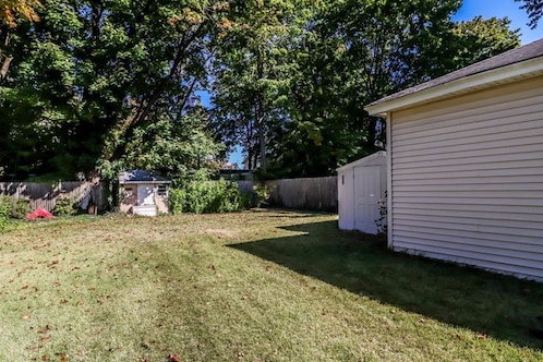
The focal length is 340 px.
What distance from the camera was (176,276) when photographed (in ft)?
17.6

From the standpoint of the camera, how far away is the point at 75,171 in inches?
598

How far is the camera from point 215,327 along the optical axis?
11.4 feet

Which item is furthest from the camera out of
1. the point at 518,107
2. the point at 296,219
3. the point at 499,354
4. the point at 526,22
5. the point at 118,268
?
the point at 526,22

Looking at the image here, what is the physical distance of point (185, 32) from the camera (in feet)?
47.8

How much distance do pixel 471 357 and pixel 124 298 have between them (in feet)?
13.1

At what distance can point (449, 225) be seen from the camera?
584 cm

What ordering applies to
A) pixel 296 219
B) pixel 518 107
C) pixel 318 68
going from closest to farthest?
pixel 518 107
pixel 296 219
pixel 318 68

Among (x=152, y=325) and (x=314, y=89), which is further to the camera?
(x=314, y=89)

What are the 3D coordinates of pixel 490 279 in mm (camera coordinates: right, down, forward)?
(3107, 1410, 4803)

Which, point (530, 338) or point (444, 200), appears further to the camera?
point (444, 200)

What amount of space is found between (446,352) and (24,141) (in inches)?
786

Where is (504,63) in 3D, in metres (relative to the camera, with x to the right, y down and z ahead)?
(3.33, -1.67, 4.95)

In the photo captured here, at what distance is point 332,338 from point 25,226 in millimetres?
11777

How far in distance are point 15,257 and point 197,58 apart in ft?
40.2

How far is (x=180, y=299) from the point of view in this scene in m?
4.35

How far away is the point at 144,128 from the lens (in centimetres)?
1495

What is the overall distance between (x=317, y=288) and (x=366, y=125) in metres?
19.6

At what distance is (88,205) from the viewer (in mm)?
15205

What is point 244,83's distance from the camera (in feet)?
63.2

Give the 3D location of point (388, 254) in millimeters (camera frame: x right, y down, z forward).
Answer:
(2268, 1434, 6528)

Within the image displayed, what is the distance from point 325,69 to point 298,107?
9.80 ft

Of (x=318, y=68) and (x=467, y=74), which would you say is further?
(x=318, y=68)
